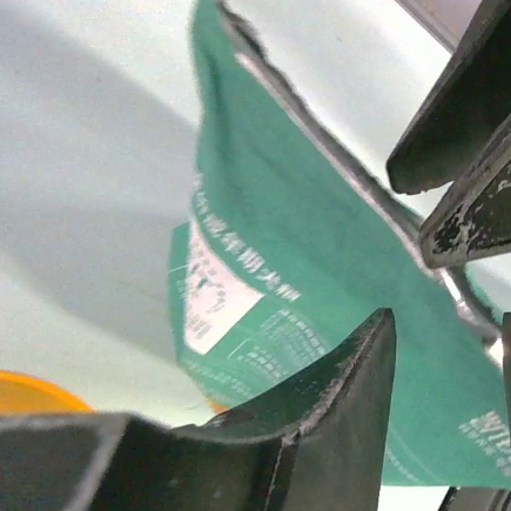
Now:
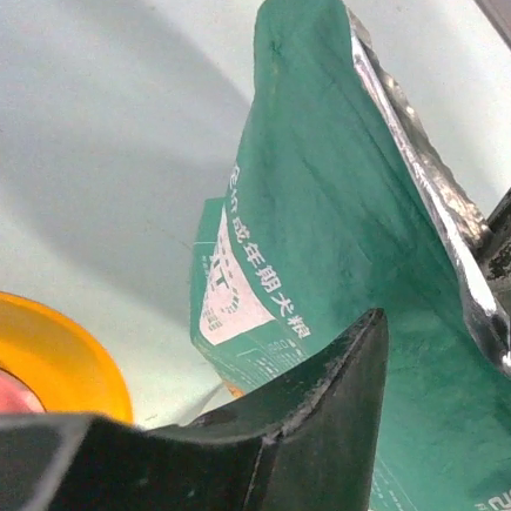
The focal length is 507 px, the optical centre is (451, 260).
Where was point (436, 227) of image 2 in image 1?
moved
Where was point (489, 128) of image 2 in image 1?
hidden
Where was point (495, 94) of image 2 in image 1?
hidden
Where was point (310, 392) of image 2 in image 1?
on the gripper
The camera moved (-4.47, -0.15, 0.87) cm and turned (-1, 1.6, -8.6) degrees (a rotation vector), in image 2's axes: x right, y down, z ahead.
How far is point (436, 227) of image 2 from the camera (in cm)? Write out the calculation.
Match in image 1: it moved, so can't triangulate
Depth by eye ≈ 14.4 cm
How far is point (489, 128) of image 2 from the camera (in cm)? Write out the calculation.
Match in image 1: hidden, so can't triangulate
Depth by eye ≈ 60.2 cm
